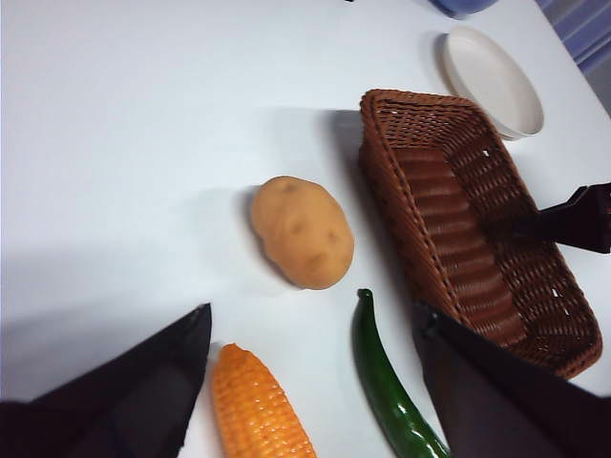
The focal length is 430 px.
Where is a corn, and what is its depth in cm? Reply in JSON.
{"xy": [258, 406], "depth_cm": 24.8}
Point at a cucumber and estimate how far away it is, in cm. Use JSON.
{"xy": [387, 383], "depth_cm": 31.8}
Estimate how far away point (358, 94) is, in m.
0.509
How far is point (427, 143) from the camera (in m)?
0.486
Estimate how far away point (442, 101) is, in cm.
44.5
